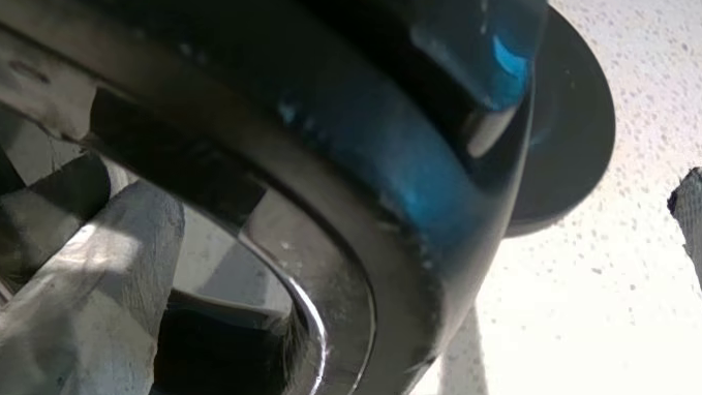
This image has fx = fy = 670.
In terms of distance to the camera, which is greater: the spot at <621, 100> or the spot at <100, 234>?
the spot at <621, 100>

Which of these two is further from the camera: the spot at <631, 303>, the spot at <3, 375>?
the spot at <631, 303>

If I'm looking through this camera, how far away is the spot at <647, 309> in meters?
about 0.299m

